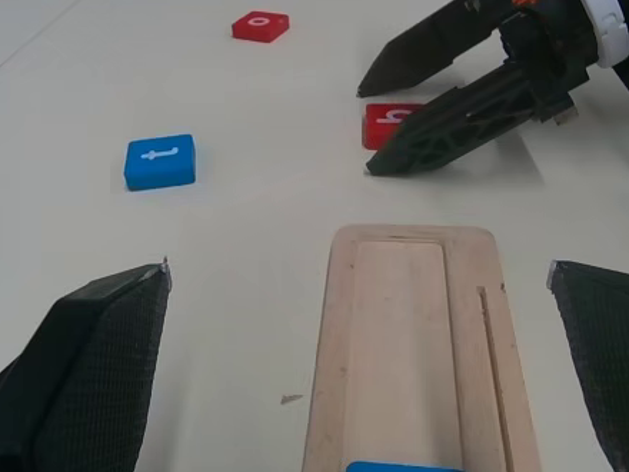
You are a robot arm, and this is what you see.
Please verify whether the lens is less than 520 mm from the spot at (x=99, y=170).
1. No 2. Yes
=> 2.
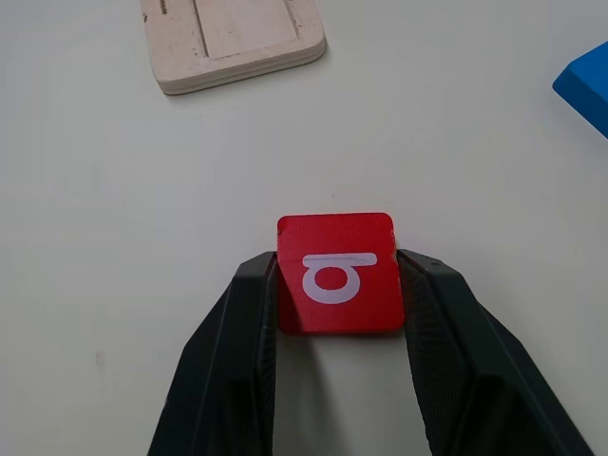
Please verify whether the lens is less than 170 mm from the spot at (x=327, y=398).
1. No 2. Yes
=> 2.
